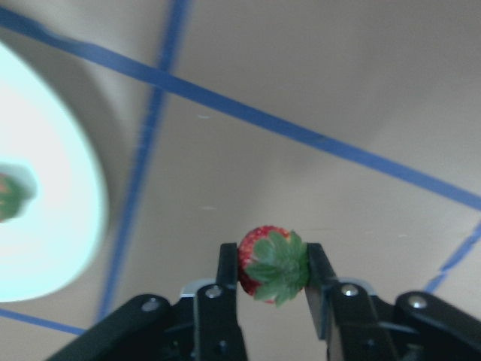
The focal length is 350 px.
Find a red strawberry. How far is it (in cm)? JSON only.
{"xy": [271, 252], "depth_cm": 13.0}
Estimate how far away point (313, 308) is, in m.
0.138
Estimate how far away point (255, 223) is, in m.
0.263
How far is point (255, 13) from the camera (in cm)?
19.2
